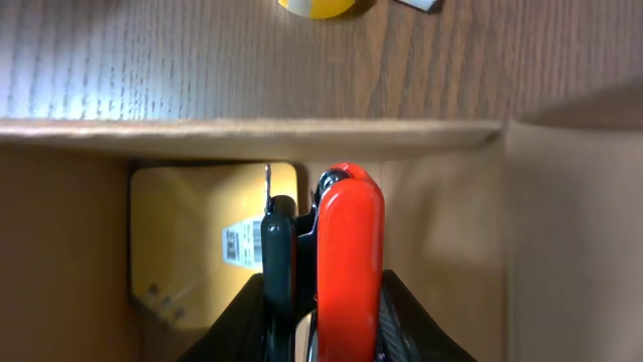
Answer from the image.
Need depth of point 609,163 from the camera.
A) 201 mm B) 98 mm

A

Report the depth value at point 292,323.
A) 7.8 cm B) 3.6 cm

A

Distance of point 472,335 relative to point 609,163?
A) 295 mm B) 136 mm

B

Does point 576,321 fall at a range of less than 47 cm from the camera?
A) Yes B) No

A

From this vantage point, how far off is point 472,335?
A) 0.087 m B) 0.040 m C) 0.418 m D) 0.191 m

D

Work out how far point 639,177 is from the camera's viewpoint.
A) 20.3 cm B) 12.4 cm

A

